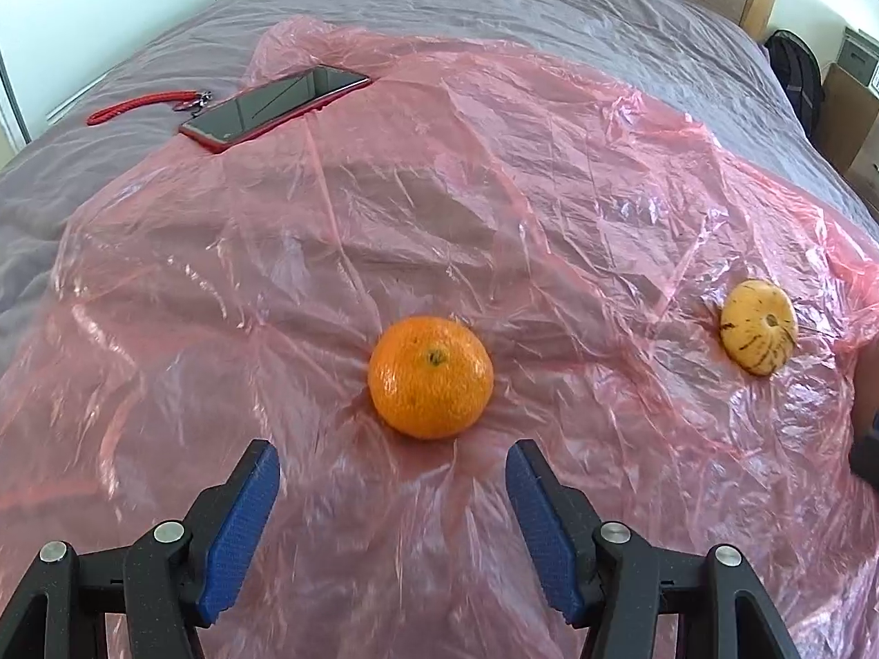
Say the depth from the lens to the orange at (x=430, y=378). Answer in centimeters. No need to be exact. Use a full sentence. The distance from the camera to the orange at (x=430, y=378) is 14 cm.
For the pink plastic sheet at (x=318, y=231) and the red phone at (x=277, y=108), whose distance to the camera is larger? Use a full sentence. Between the pink plastic sheet at (x=318, y=231) and the red phone at (x=277, y=108), the object deeper in the scene is the red phone.
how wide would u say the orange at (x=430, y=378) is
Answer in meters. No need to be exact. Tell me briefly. The orange at (x=430, y=378) is approximately 0.05 m in width.
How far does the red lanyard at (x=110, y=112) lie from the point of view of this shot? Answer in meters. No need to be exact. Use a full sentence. Relative to the camera, the red lanyard at (x=110, y=112) sits at a depth of 0.28 m.
